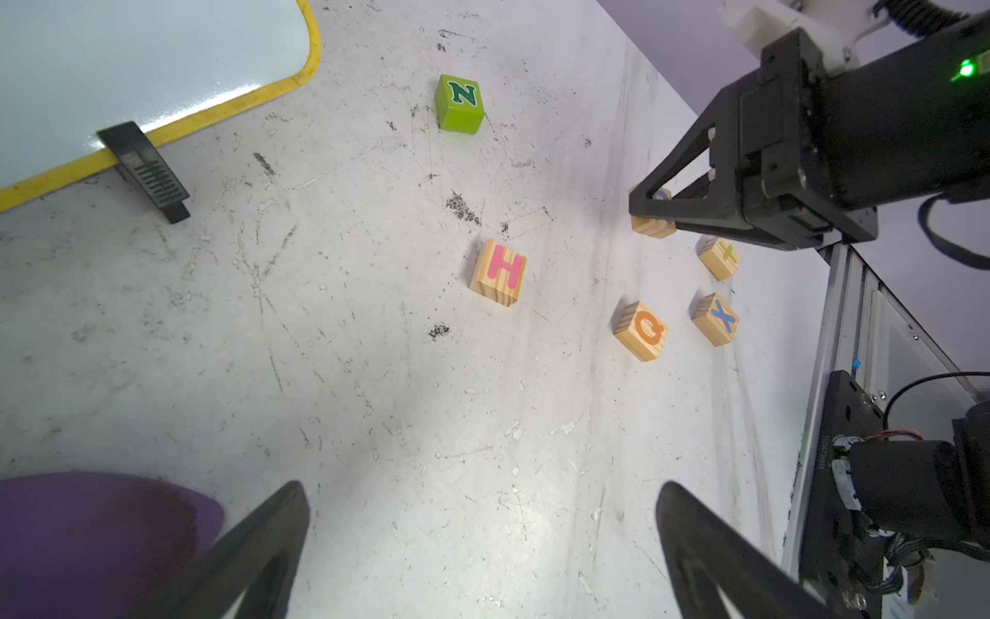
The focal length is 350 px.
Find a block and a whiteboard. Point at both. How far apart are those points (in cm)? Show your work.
Block: pixel (459, 93), depth ≈ 24.5 cm
Whiteboard: pixel (104, 63), depth ≈ 13.5 cm
Offset across the image ≈ 13.9 cm
Depth offset = 24.5 - 13.5 = 11.0 cm
Total distance = √(offset across the image² + depth offset²) = √(13.9² + 11.0²) = 17.7 cm
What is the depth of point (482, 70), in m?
0.291
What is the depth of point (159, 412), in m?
0.145
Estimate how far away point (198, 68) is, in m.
0.154
